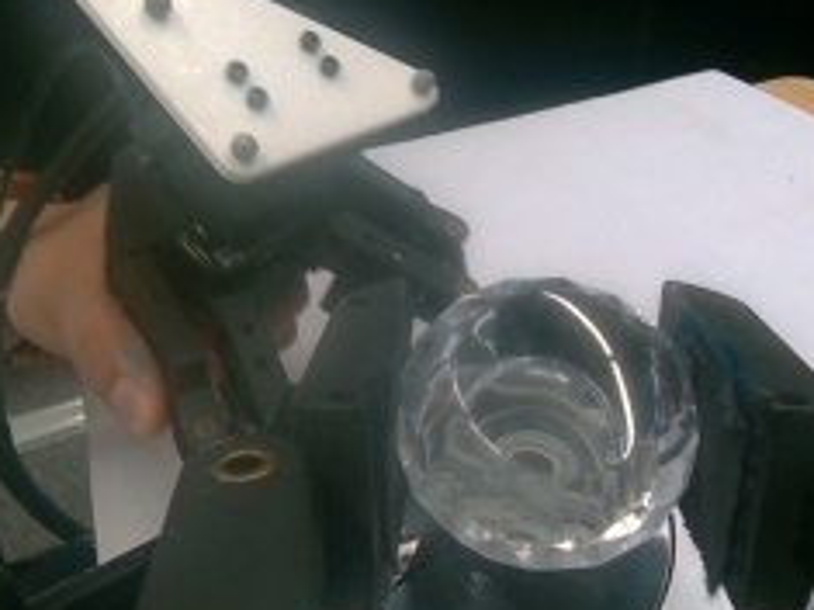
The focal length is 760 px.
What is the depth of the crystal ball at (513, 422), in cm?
8.5
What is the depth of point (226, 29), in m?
0.16
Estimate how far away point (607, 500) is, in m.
0.08
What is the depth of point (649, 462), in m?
0.08
